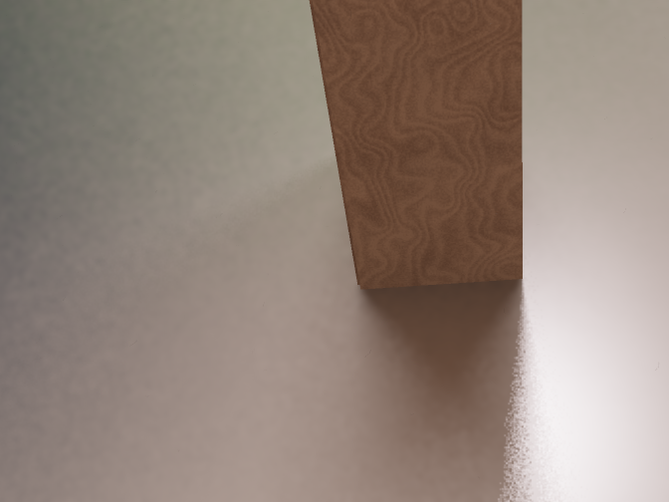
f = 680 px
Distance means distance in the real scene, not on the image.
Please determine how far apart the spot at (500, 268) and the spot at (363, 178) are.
Best guess: 15.4 centimetres.
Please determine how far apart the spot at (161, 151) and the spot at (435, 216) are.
Best guess: 54.2 centimetres.
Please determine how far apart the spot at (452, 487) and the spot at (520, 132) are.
Best guess: 27.9 centimetres.
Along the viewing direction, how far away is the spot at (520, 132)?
Estimated at 55.0 centimetres.
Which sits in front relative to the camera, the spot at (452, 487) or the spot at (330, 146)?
The spot at (452, 487) is closer to the camera.
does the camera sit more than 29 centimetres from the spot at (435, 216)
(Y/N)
Y.
